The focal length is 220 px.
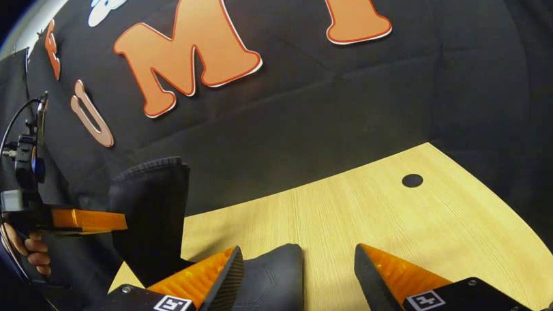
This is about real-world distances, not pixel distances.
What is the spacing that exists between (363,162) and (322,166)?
121 mm

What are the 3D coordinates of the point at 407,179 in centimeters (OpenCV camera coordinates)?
(33.6, 6.9, 49.0)

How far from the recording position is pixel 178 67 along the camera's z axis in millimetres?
463

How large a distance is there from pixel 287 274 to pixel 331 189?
1.037ft

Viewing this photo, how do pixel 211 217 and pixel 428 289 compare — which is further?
pixel 211 217

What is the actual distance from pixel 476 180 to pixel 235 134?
0.641 metres

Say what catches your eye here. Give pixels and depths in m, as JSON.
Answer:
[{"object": "folded waist", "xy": [271, 297], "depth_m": 0.308}]

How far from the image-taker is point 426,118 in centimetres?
50.2

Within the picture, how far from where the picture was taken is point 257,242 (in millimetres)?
511

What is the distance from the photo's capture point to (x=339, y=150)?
583mm

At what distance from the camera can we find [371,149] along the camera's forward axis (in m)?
0.576

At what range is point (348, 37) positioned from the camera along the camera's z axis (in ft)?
1.326

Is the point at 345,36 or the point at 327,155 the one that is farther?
the point at 327,155

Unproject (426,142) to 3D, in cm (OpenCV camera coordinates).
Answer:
(45.1, -4.8, 55.0)

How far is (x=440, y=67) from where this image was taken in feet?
1.348

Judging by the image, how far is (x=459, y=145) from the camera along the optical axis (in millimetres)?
531

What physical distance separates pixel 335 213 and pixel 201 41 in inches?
22.24

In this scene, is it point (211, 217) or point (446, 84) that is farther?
point (211, 217)
